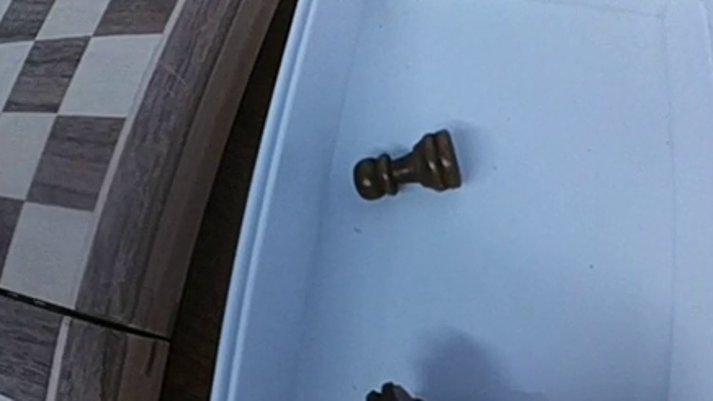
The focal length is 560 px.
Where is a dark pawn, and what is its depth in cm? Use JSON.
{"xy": [430, 164], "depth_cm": 13.9}
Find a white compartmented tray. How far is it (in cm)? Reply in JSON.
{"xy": [671, 270], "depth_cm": 13.9}
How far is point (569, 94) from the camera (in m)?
0.155
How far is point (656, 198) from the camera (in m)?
0.144
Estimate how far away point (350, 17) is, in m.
0.156
